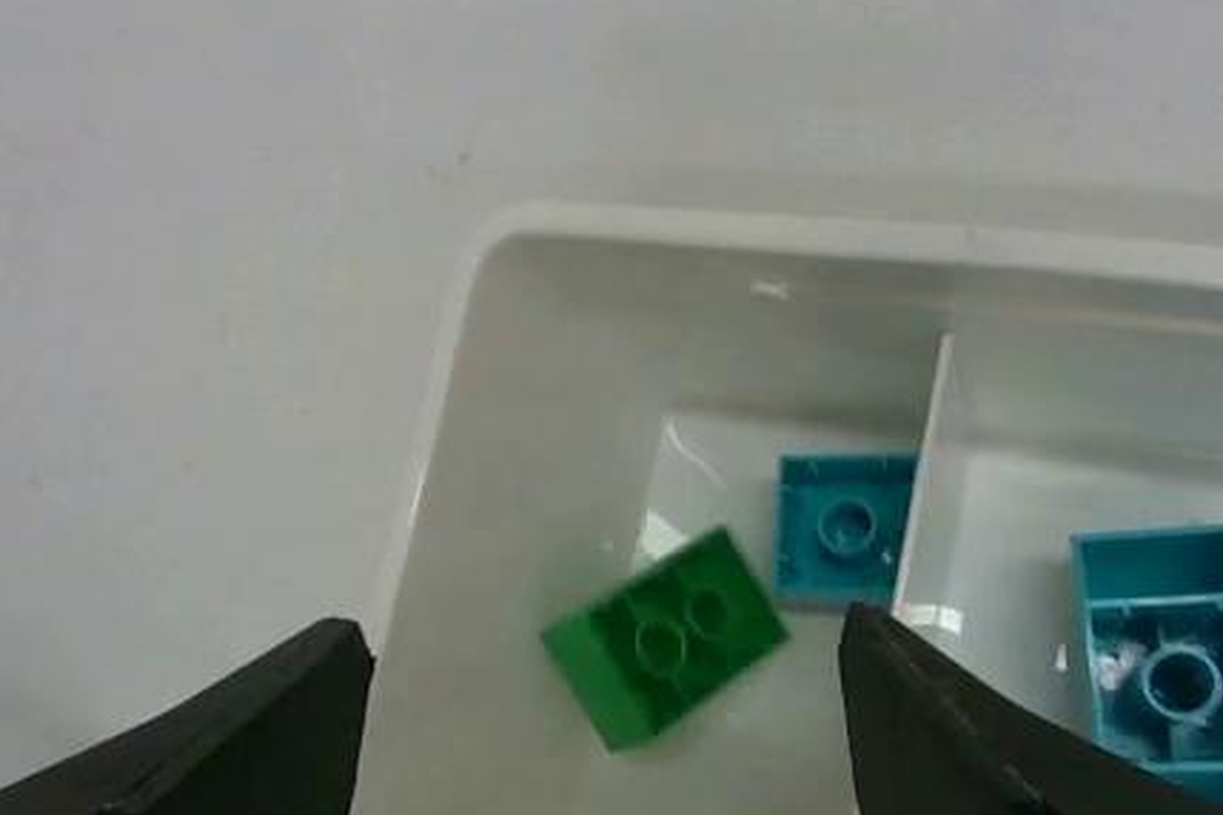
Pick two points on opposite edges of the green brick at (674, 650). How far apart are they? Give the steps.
True span ≈ 3.2 cm
Edges: (632, 579), (704, 699)
Span in pixels = √((704 − 632)² + (699 − 579)²) = 140 px
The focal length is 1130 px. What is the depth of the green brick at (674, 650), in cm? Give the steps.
Depth = focal length × true span / span in pixels = 1130 × 3.2 / 140 = 25.8 cm
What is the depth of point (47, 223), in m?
0.39
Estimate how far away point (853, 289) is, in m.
0.20
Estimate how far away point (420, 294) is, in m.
0.33
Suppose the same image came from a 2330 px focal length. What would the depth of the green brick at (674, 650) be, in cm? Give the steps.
Depth = focal length × true span / span in pixels = 2330 × 3.2 / 140 = 53.3 cm
